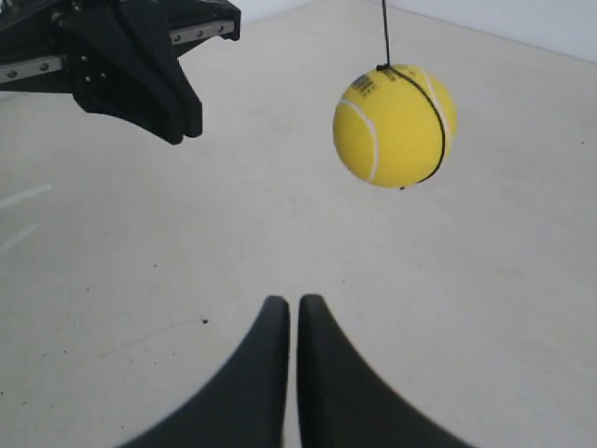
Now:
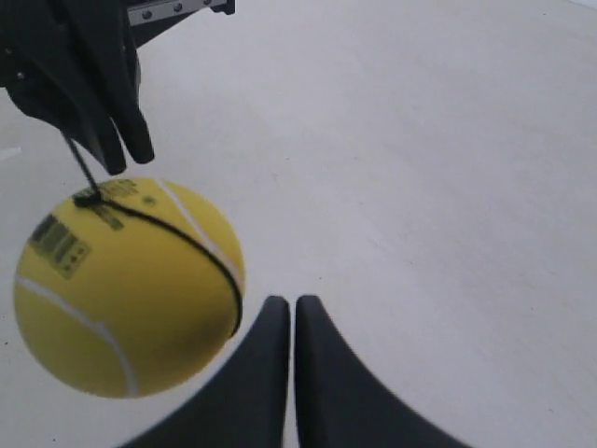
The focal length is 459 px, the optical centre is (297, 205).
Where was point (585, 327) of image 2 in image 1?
[569, 312]
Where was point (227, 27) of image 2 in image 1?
[231, 75]
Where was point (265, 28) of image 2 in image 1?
[267, 76]
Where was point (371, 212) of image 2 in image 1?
[380, 229]
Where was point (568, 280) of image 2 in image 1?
[552, 277]
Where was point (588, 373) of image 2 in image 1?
[574, 348]
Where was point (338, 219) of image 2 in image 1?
[351, 236]
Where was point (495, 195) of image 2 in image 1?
[486, 211]
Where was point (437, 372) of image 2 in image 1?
[450, 355]
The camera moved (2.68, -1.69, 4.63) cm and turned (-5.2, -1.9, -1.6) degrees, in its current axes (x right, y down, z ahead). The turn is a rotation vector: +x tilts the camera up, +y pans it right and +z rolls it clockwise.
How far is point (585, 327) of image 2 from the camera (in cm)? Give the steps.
Same point in image 1: (569, 312)
Lens distortion: small
With the camera's turn undone = (569, 312) rotated by (5.2, 1.9, 1.6) degrees = (582, 278)
Disparity in y = 278 - 327 = -49 px
Pixels from centre = 278 - 205 = 73 px
Depth = (focal length * move down - pixels from centre * move ahead) / disparity = (459 * (-1.69) - 73 * 4.63) / (-49) = (-775.71 - 337.99) / (-49) = -1113.7 / (-49) = 22.7 cm
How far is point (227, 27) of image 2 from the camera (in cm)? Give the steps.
Same point in image 1: (231, 75)
Lens distortion: small
With the camera's turn undone = (231, 75) rotated by (5.2, 1.9, 1.6) degrees = (249, 28)
Disparity in x = 249 - 227 = 22 px
Pixels from centre = 249 - 297 = -48 px
Depth = (focal length * move right - pixels from centre * move ahead) / disparity = (459 * 2.68 - (-48) * 4.63) / 22 = (1230.12 - (-222.24)) / 22 = 1452.36 / 22 = 66.0 cm
